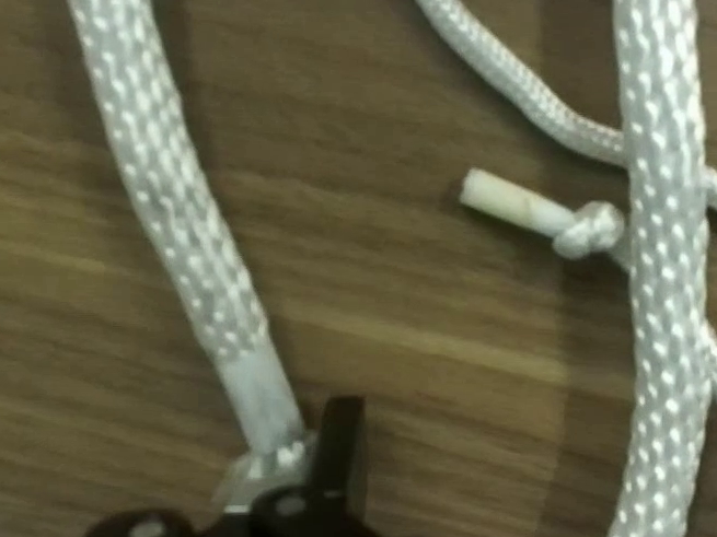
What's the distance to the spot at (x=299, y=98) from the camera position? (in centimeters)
15.5 cm or so.

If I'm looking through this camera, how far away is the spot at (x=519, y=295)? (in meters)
0.158 m or so.

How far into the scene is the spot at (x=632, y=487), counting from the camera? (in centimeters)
Roughly 15.0 cm.

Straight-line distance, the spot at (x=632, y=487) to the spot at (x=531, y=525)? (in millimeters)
I get 25 mm.

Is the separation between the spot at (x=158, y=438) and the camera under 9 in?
yes

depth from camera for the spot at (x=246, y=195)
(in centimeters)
15.8 cm from the camera.

